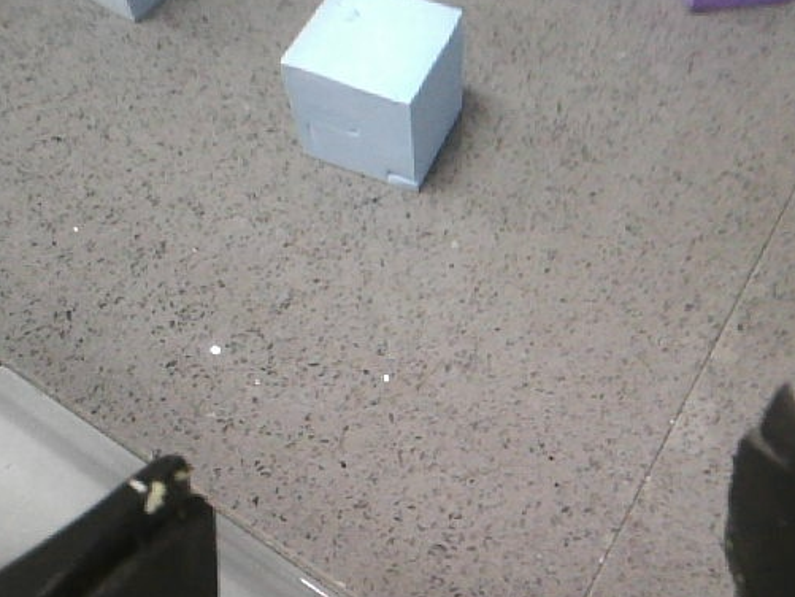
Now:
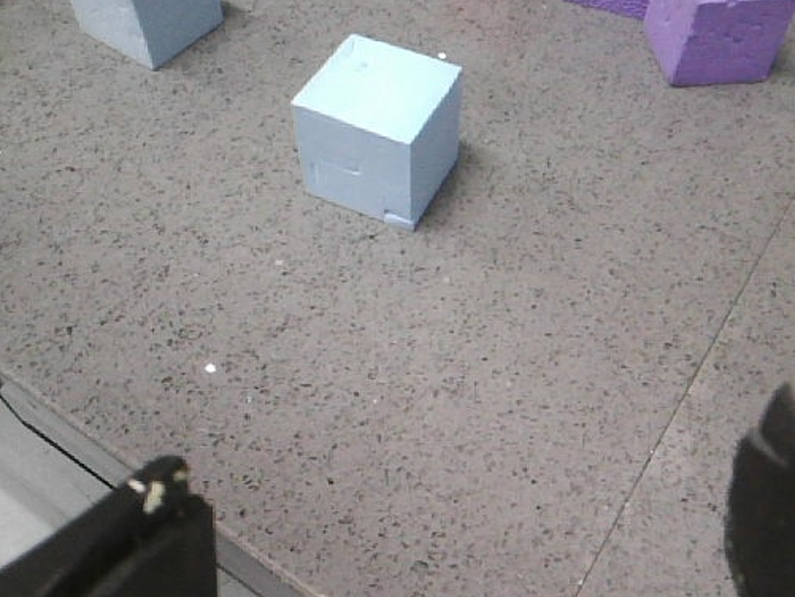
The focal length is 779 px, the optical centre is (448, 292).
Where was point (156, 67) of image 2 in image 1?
[137, 19]
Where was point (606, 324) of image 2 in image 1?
[624, 286]
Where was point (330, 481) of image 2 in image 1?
[343, 465]
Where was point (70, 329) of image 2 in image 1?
[69, 313]
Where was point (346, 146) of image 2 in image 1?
[342, 108]
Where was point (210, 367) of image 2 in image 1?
[214, 349]
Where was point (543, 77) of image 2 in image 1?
[552, 8]
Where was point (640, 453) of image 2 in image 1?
[660, 424]
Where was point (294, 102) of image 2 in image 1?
[284, 59]
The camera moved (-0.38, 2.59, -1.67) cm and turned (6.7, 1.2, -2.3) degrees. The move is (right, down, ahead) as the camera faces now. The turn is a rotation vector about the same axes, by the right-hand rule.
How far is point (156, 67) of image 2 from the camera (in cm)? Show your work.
In image 1: (137, 19)
Lens distortion: small
Without the rotation = (137, 19) rotated by (-6.7, -1.2, 2.3) degrees = (138, 104)
Shift in y = 104 - 67 = 37 px
Pixels from centre = 104 - 292 = -188 px
Depth = (focal length × move down - pixels from centre × move ahead) / shift = (779 × 2.59 - (-188) × (-1.67)) / 37 = (2017.61 - 313.96) / 37 = 1703.65 / 37 = 46.0 cm
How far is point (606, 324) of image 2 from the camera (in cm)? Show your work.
In image 1: (624, 286)
Lens distortion: small
Without the rotation = (624, 286) rotated by (-6.7, -1.2, 2.3) degrees = (606, 384)
Shift in y = 384 - 324 = 60 px
Pixels from centre = 384 - 292 = 92 px
Depth = (focal length × move down - pixels from centre × move ahead) / shift = (779 × 2.59 - 92 × (-1.67)) / 60 = (2017.61 - (-153.64)) / 60 = 2171.25 / 60 = 36.2 cm
